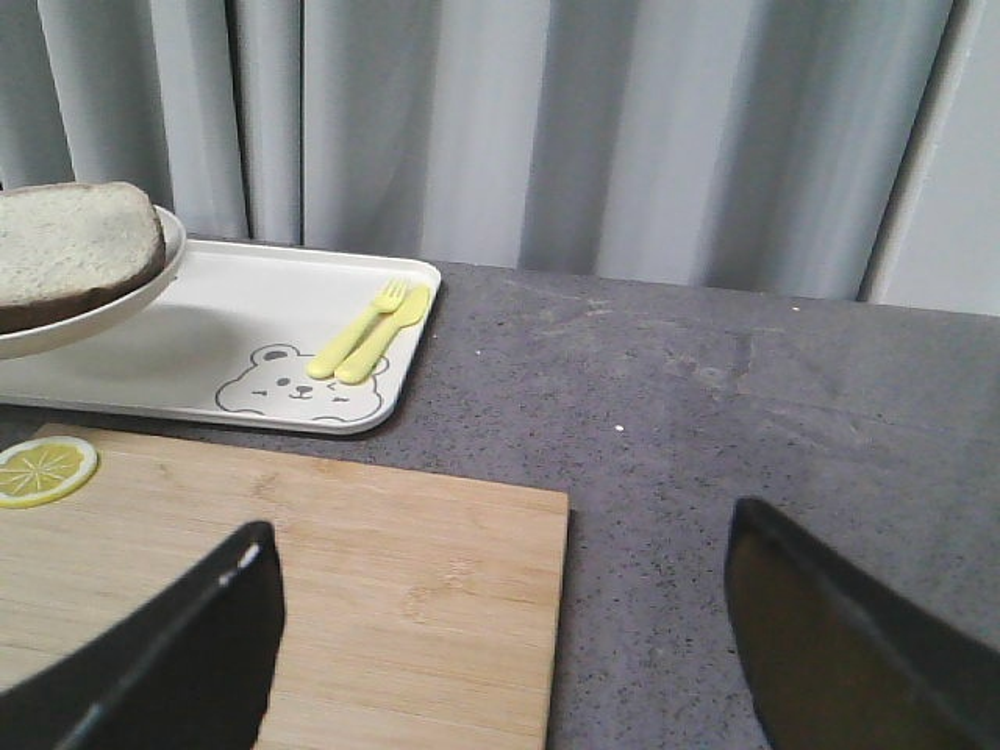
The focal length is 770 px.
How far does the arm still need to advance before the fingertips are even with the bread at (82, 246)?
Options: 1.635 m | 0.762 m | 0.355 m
0.355 m
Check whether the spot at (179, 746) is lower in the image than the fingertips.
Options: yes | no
yes
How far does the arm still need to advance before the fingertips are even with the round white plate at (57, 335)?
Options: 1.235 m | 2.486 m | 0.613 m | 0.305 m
0.305 m
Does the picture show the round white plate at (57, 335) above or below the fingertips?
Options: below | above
above
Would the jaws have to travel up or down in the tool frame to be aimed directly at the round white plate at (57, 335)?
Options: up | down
down
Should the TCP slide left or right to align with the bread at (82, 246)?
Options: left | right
left
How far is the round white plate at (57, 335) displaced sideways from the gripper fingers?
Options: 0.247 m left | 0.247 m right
0.247 m left
